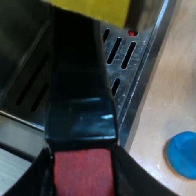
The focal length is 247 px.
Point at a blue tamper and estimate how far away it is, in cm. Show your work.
Position in the image: (184, 155)
Endpoints: (180, 132), (180, 176)
Apparent size = 176 - 132 = 44 px
Physical size ≈ 4.5 cm
Distance = focal length · physical size / apparent size = 247 · 4.5 / 44 = 25.3 cm
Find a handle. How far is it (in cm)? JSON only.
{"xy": [81, 102], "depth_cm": 8.6}
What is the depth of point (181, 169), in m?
0.25
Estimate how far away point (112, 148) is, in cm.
8.4
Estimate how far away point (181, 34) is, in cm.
34.3
